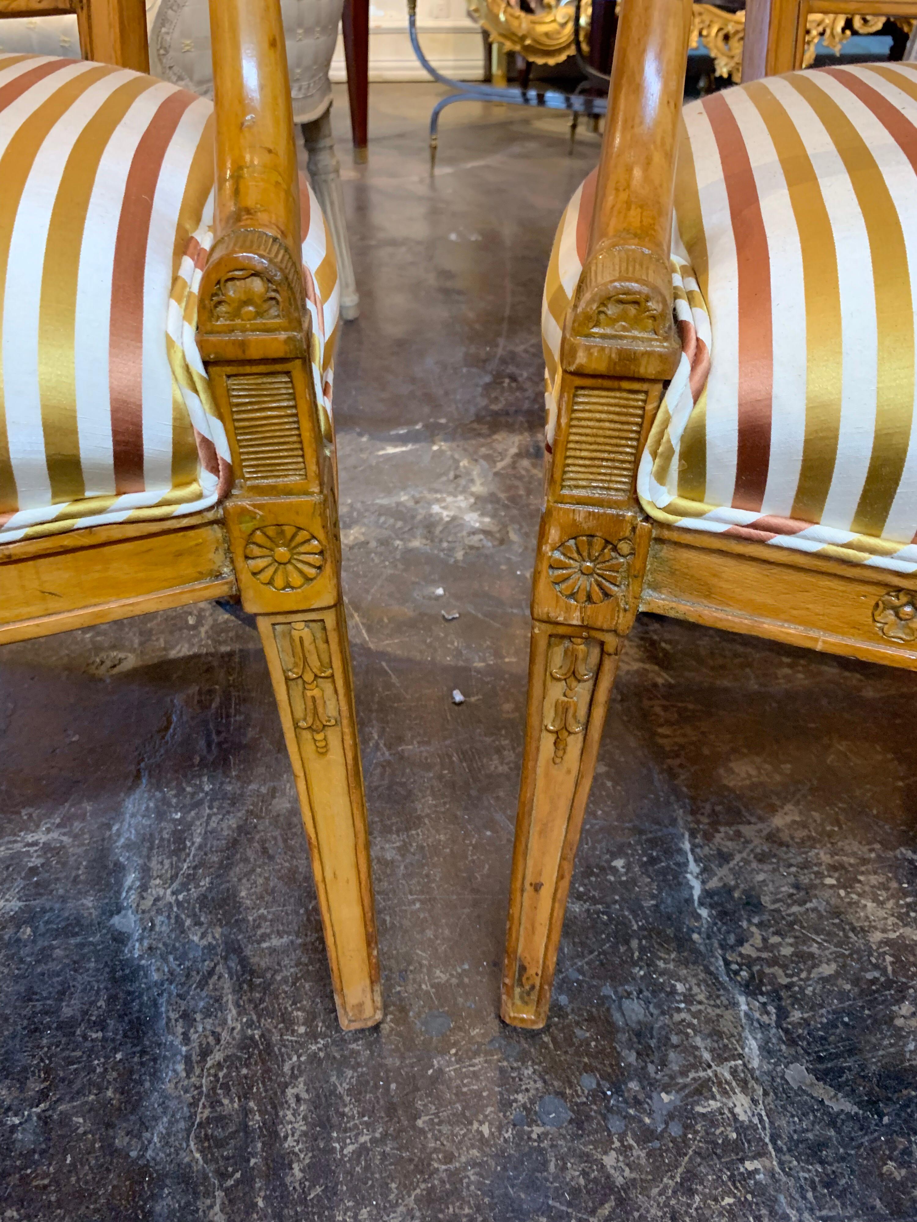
1. Find the distance between the carved white chair leg near (332,204) and the camera. In mm, please. Leave out the unit.
1998
2. Find the distance between the surface at (10,763) and the camera. In mm, please. Leave out the unit.
1239
3. Find the distance between the surface at (273,929) and the camera. In mm, please. Leave out the unit.
1086
4. Find the distance between the wooden chair leg near (328,795) and the camera. In mm, please. Leave out the unit.
884
5. Find the distance between the surface at (759,550) and the camera. In mm, please. Leave out the unit.
766
6. Find the distance between the surface at (211,824) and the camera. In mm, please. Leave out the unit.
1180
